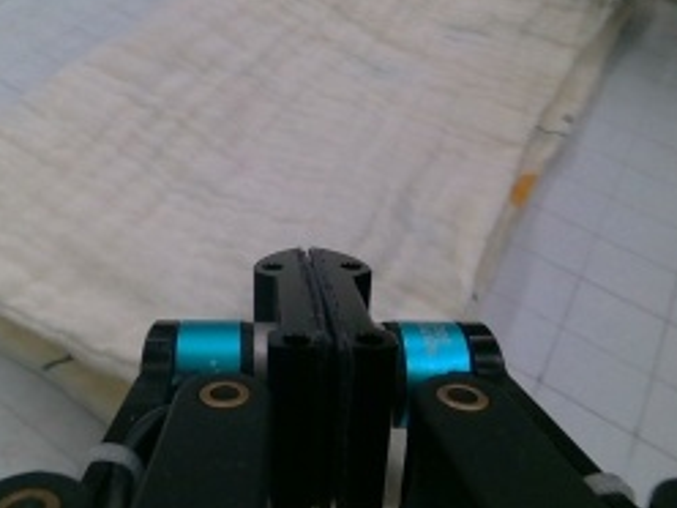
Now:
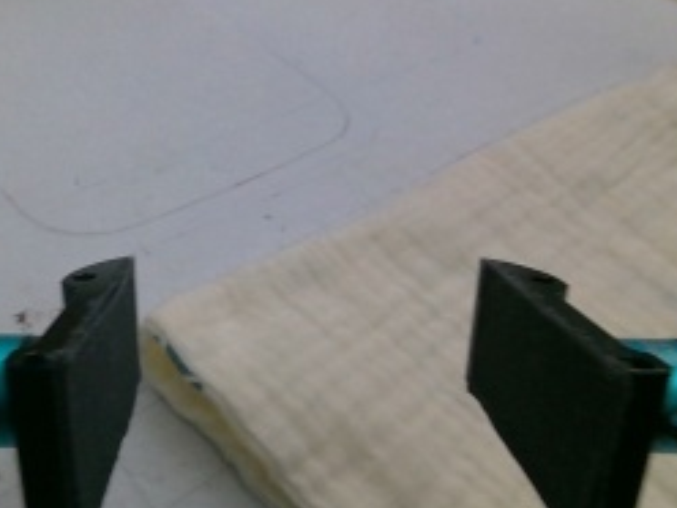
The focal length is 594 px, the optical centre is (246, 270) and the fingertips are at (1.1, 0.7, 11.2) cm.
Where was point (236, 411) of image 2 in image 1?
out of view
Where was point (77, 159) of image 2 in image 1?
out of view
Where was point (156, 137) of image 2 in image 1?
out of view
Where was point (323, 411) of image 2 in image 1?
[42, 238]
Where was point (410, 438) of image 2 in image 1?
[142, 238]
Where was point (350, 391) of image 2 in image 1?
[71, 212]
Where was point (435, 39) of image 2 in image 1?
out of view
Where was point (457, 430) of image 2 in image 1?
[191, 221]
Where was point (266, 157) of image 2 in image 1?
out of view
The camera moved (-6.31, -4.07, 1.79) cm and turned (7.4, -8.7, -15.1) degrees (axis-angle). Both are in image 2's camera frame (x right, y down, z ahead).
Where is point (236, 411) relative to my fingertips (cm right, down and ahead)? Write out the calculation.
Same point in image 1: out of view, so can't triangulate
Depth: about 13.8 cm
Right of the camera = (x - centre x) * depth / focal length = (236 - 246) * 13.8 / 594 = -0.2 cm
Down from the camera = (y - centre y) * depth / focal length = (411 - 270) * 13.8 / 594 = 3.3 cm
Offset = (right, down, depth) - fingertips = (-0.2, 3.3, 13.8) - (1.1, 0.7, 11.2) = (-1.3, 2.6, 2.6) cm
Between the fingers? no
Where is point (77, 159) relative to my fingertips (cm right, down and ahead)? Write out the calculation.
Same point in image 1: out of view, so can't triangulate
Depth: about 20.6 cm
Right of the camera = (x - centre x) * depth / focal length = (77 - 246) * 20.6 / 594 = -5.9 cm
Down from the camera = (y - centre y) * depth / focal length = (159 - 270) * 20.6 / 594 = -3.8 cm
Offset = (right, down, depth) - fingertips = (-5.9, -3.8, 20.6) - (1.1, 0.7, 11.2) = (-7.0, -4.5, 9.4) cm
Between the fingers? no
